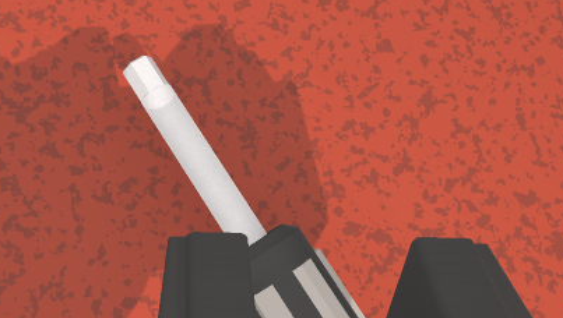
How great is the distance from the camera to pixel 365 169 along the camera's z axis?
0.198 meters

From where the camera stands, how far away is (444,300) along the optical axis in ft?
0.304

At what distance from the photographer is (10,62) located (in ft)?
0.572

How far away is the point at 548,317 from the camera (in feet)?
0.665

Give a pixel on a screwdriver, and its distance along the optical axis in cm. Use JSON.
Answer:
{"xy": [296, 308], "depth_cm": 15.6}

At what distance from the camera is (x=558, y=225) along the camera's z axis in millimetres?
211

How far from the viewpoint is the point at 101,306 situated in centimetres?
16.7
